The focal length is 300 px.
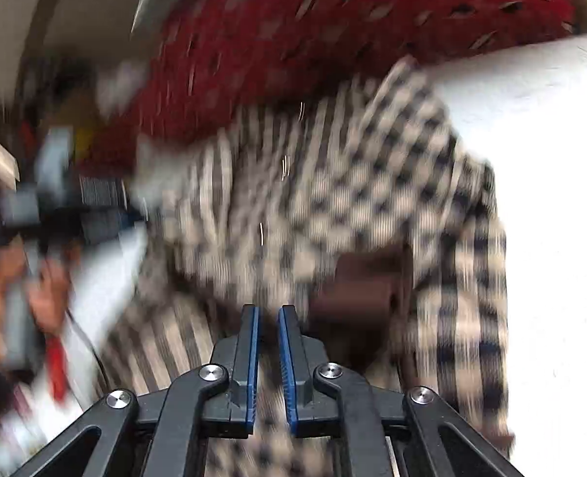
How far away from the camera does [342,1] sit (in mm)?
339

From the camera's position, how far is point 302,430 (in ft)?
0.224

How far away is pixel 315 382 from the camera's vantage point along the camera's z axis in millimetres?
80

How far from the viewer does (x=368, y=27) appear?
361 millimetres

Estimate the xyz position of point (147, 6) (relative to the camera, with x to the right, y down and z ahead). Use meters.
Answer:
(-0.275, -0.466, 0.414)

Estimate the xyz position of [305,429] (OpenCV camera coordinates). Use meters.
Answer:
(0.005, 0.051, 0.068)

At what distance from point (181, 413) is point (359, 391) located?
47 millimetres

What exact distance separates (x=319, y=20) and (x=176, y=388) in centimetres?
49.2

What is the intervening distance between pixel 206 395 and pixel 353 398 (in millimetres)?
40

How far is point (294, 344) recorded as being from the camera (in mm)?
100

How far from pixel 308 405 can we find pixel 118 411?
51 millimetres

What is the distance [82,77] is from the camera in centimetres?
76.8

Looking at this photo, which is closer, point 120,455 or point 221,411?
point 120,455

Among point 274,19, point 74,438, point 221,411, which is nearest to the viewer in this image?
point 74,438

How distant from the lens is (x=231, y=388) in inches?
3.08

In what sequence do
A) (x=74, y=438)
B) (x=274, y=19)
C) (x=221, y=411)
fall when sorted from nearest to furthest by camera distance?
1. (x=74, y=438)
2. (x=221, y=411)
3. (x=274, y=19)

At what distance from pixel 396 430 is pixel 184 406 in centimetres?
5.7

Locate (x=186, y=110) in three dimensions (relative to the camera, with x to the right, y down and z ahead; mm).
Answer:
(-241, -298, 620)

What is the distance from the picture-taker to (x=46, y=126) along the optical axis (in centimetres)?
76.4

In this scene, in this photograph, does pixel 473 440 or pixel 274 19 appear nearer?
pixel 473 440

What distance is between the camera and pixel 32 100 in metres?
0.698
